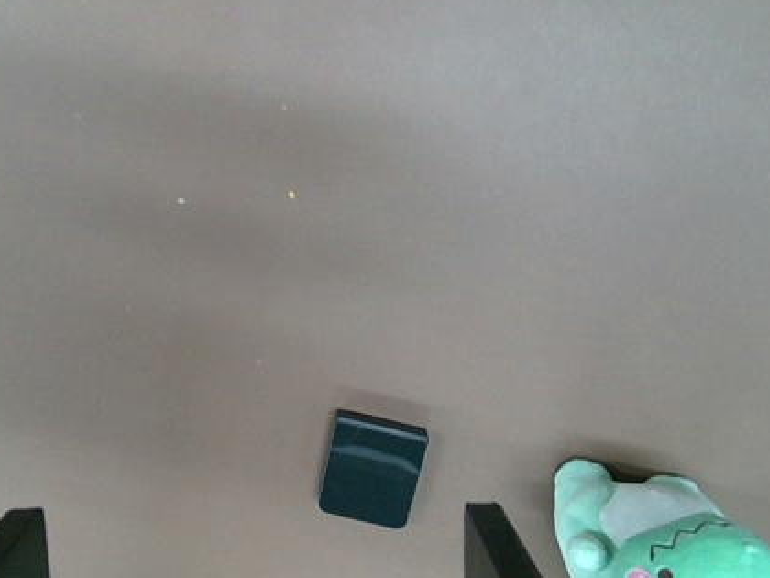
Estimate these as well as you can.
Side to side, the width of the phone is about 7.2 centimeters.
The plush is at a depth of 37.8 centimeters.
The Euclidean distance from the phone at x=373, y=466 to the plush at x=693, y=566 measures 23.0 centimeters.
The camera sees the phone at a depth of 54.6 centimeters.
